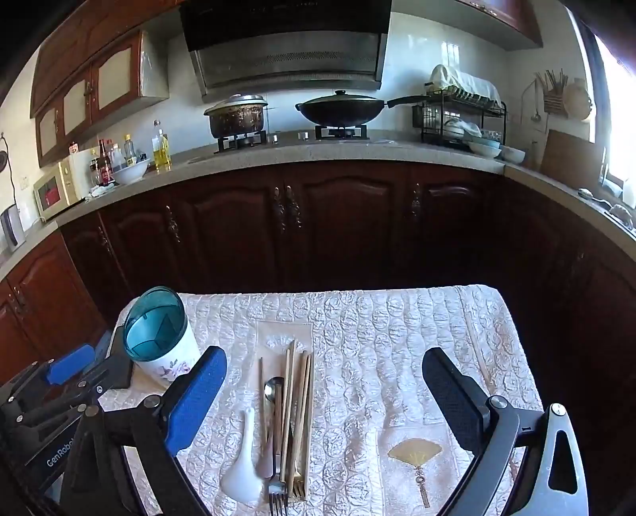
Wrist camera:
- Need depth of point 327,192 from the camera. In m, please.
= 0.714
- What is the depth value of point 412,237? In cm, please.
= 81.2
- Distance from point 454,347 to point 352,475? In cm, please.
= 26.5
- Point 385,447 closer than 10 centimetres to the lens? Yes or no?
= no
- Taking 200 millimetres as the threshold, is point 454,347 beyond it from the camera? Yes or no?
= yes
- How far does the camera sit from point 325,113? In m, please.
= 0.727
